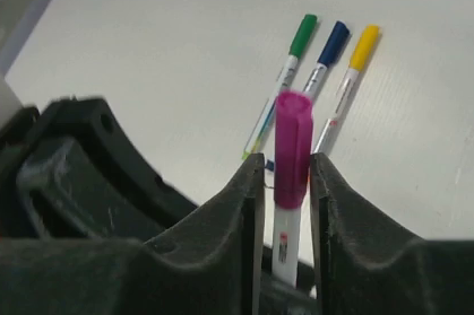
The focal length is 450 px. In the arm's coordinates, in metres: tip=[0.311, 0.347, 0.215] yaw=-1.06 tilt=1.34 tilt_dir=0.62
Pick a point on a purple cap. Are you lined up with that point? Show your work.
Purple cap: pixel (294, 108)
Where the gripper would land if it went straight down: (286, 162)
Gap right in the picture ≈ 0.009 m
Gap up in the picture ≈ 0.011 m
Picture right, in the arm's axes = (cos(yaw), sin(yaw)) = (cos(-1.06), sin(-1.06)) = (0.489, -0.872)
Picture up, in the arm's axes = (-sin(yaw), cos(yaw)) = (0.872, 0.489)
Move = gap right · picture right + gap up · picture up = 0.009 · (0.489, -0.872) + 0.011 · (0.872, 0.489) = (0.014, -0.002) m
Target = tip + move = (0.311, 0.347) + (0.014, -0.002) = (0.325, 0.345) m
Length of the move = √(0.014² + (-0.002)²) = 0.014 m
Lined up (within 0.02 m)? 0.014 < 0.02, so yes
